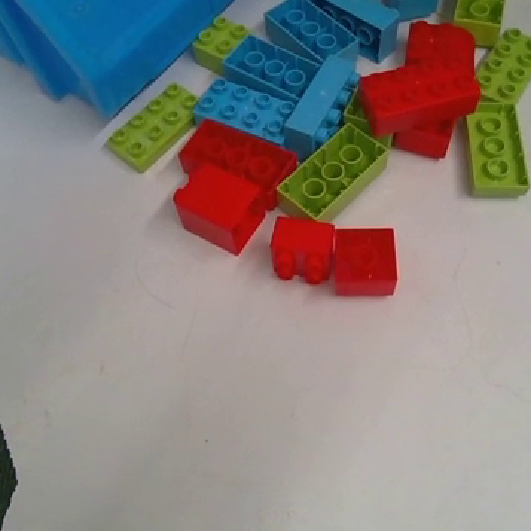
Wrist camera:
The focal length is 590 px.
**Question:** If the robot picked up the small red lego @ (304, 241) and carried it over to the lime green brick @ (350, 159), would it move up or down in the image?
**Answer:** Up

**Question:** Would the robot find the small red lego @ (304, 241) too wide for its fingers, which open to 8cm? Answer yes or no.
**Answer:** No

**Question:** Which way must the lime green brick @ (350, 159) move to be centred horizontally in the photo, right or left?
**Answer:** Left

